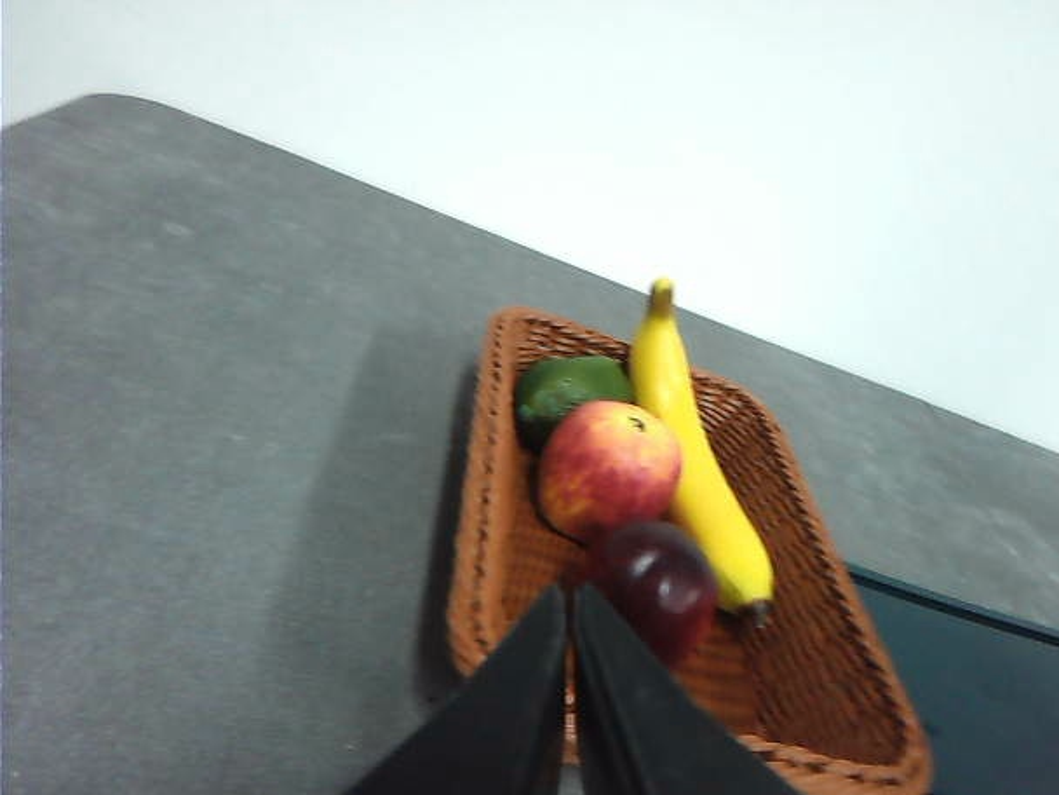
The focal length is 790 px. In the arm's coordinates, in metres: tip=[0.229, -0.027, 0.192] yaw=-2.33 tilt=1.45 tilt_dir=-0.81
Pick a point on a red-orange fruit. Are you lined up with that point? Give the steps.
Red-orange fruit: at (608, 468)
Spot straight below the gripper: below the picture
Error right in the picture ~ 0.058 m
Error up in the picture ~ 0.221 m
Picture right, in the arm's axes = (cos(yaw), sin(yaw)) = (cos(-2.33), sin(-2.33)) = (-0.688, -0.725)
Picture up, in the arm's axes = (-sin(yaw), cos(yaw)) = (0.725, -0.688)
Move = error right * picture right + error up * picture up = 0.058 * (-0.688, -0.725) + 0.221 * (0.725, -0.688) = (0.120, -0.194) m
Target = tip + move = (0.229, -0.027) + (0.120, -0.194) = (0.349, -0.221) m
Length of the move = sqrt(0.120**2 + (-0.194)**2) = 0.228 m
Lined up (within 0.02 m)? 0.228 >= 0.02, so no
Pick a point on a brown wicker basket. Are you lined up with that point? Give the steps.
Brown wicker basket: at (819, 689)
Spot straight below the gripper: below the picture
Error right in the picture ~ 0.172 m
Error up in the picture ~ 0.158 m
Picture right, in the arm's axes = (cos(yaw), sin(yaw)) = (cos(-2.33), sin(-2.33)) = (-0.688, -0.725)
Picture up, in the arm's axes = (-sin(yaw), cos(yaw)) = (0.725, -0.688)
Move = error right * picture right + error up * picture up = 0.172 * (-0.688, -0.725) + 0.158 * (0.725, -0.688) = (-0.004, -0.233) m
Target = tip + move = (0.229, -0.027) + (-0.004, -0.233) = (0.225, -0.260) m
Length of the move = sqrt((-0.004)**2 + (-0.233)**2) = 0.233 m
Lined up (within 0.02 m)? 0.233 >= 0.02, so no
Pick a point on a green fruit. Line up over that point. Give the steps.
Green fruit: at (570, 389)
Spot straight below the gripper: below the picture
Error right in the picture ~ 0.039 m
Error up in the picture ~ 0.289 m
Picture right, in the arm's axes = (cos(yaw), sin(yaw)) = (cos(-2.33), sin(-2.33)) = (-0.688, -0.725)
Picture up, in the arm's axes = (-sin(yaw), cos(yaw)) = (0.725, -0.688)
Move = error right * picture right + error up * picture up = 0.039 * (-0.688, -0.725) + 0.289 * (0.725, -0.688) = (0.183, -0.227) m
Target = tip + move = (0.229, -0.027) + (0.183, -0.227) = (0.412, -0.254) m
Length of the move = sqrt(0.183**2 + (-0.227)**2) = 0.292 m
Already lined up (within 0.02 m)? 0.292 >= 0.02, so no
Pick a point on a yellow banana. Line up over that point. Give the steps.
Yellow banana: at (697, 461)
Spot straight below the gripper: below the picture
Error right in the picture ~ 0.117 m
Error up in the picture ~ 0.275 m
Picture right, in the arm's axes = (cos(yaw), sin(yaw)) = (cos(-2.33), sin(-2.33)) = (-0.688, -0.725)
Picture up, in the arm's axes = (-sin(yaw), cos(yaw)) = (0.725, -0.688)
Move = error right * picture right + error up * picture up = 0.117 * (-0.688, -0.725) + 0.275 * (0.725, -0.688) = (0.119, -0.274) m
Target = tip + move = (0.229, -0.027) + (0.119, -0.274) = (0.348, -0.301) m
Length of the move = sqrt(0.119**2 + (-0.274)**2) = 0.299 m
Already lined up (within 0.02 m)? 0.299 >= 0.02, so no
